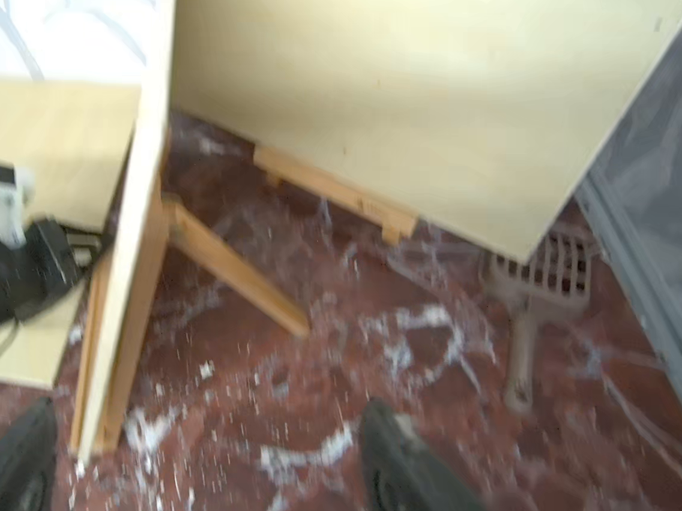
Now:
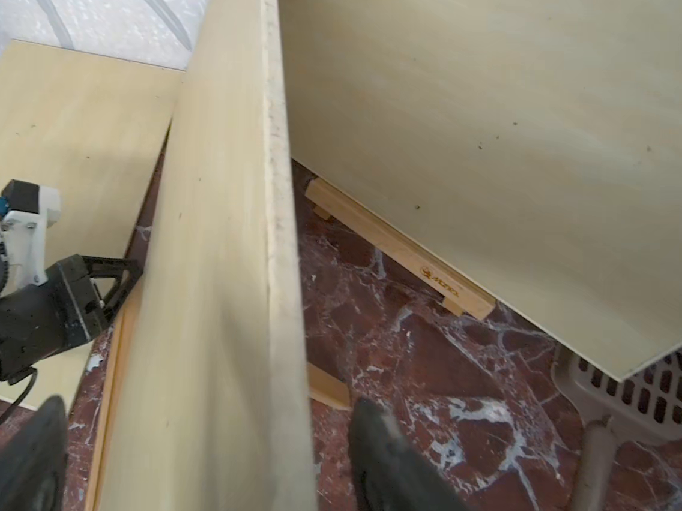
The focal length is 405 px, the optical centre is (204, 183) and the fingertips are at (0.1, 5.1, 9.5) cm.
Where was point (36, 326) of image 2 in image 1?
[17, 272]
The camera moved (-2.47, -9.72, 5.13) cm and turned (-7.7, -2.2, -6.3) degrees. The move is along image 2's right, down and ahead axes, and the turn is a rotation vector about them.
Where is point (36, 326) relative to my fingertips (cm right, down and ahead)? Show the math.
In image 1: (17, 272)
Lens distortion: small
Without the rotation = (17, 272) rotated by (7.7, 2.2, 6.3) degrees = (33, 196)
Disparity in y = 196 - 326 = -130 px
Pixels from centre = 196 - 183 = 13 px
Depth = (focal length * move down - pixels from centre * move ahead) / disparity = (405 * (-9.72) - 13 * 5.13) / (-130) = (-3936.6 - 66.69) / (-130) = -4003.29 / (-130) = 30.8 cm
Right of the camera ≈ -12.8 cm
Down from the camera ≈ 10.2 cm
Offset = (right, down, depth) - fingertips = (-12.8, 10.2, 30.8) - (0.1, 5.1, 9.5) = (-12.9, 5.1, 21.3) cm
Between the fingers? no
